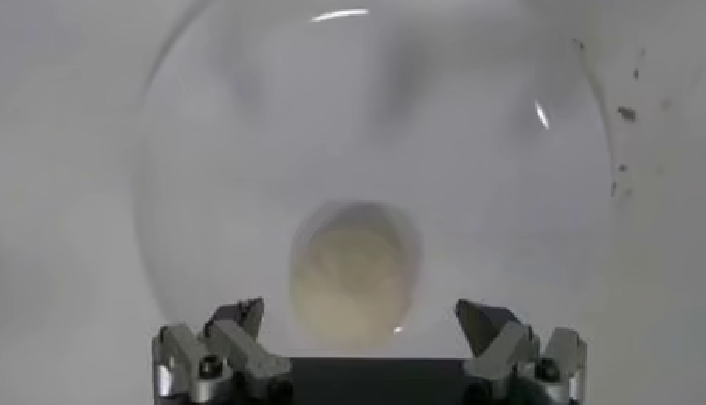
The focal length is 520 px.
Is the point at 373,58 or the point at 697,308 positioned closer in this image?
the point at 373,58

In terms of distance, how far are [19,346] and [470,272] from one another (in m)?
0.32

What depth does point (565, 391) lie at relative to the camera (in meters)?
0.15

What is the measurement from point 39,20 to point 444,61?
27.3 centimetres

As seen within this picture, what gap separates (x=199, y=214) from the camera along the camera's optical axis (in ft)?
1.12

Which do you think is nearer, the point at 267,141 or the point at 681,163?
the point at 267,141

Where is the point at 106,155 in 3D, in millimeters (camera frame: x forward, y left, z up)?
(343, 168, 32)

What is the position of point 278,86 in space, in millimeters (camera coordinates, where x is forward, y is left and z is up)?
(341, 50, 78)

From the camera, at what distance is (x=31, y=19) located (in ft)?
1.09

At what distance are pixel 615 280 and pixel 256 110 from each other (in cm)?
28.7

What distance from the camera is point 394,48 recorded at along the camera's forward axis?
34.4cm

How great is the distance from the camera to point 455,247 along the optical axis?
0.36 meters

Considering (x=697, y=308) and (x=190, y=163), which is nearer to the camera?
(x=190, y=163)

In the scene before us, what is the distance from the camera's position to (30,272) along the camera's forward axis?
13.51 inches

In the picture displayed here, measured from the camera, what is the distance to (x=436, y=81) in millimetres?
350

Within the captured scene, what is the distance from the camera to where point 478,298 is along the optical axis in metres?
0.36

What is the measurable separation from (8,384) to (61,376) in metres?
0.04

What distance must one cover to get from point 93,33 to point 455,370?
0.32 metres

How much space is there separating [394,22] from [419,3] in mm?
20

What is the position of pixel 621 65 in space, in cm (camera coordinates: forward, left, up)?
(37.3, -19.3, 9.8)

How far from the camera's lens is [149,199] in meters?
0.33
